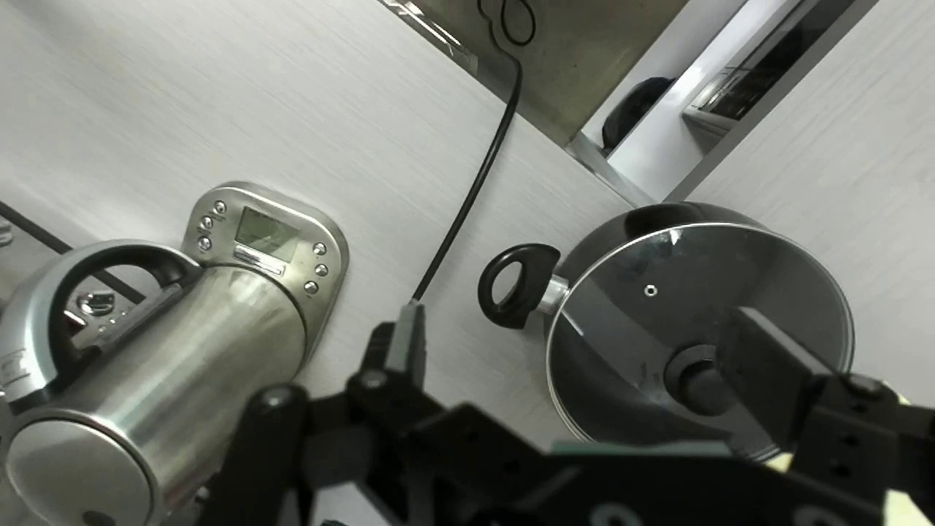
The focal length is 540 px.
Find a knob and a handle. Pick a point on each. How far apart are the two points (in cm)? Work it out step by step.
Knob: pixel (96, 302), depth ≈ 57.7 cm
Handle: pixel (537, 256), depth ≈ 44.5 cm
Difference in the image plane ≈ 46.0 cm
Depth difference = 57.7 − 44.5 = 13.2 cm
Straight-line distance = √(difference in the image plane² + depth difference²) = √(46.0² + 13.2²) = 47.9 cm
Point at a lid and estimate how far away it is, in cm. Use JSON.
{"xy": [640, 391], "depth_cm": 58.1}
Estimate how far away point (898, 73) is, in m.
0.464
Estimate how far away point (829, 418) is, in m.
0.097
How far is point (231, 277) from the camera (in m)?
0.561
